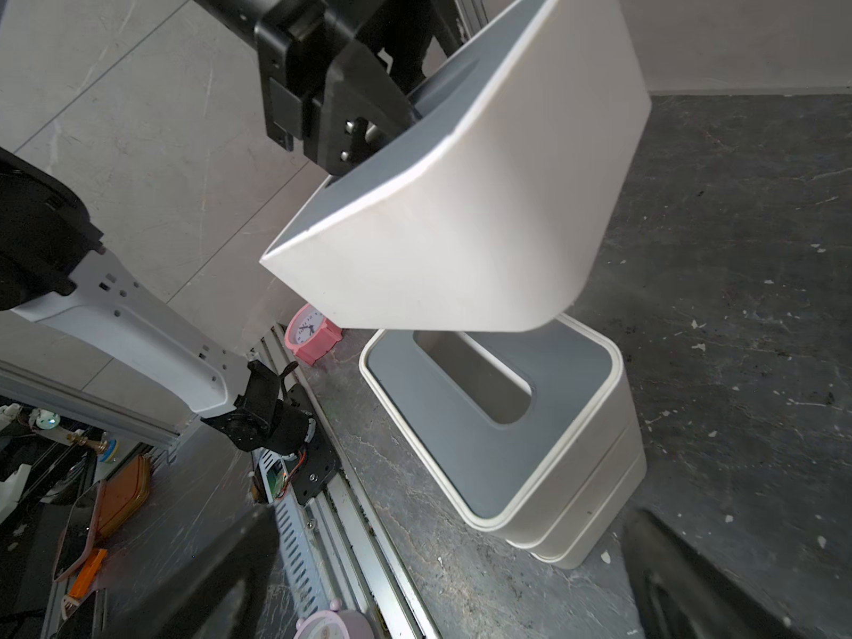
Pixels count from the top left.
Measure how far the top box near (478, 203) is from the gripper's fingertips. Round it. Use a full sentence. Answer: Measured at the fingertips, my distance to the top box near (478, 203) is 8 centimeters.
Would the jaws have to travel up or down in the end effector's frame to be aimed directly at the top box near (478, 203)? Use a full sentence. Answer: In the end effector's frame, pointing straight at the top box near (478, 203) requires the gripper to move up.
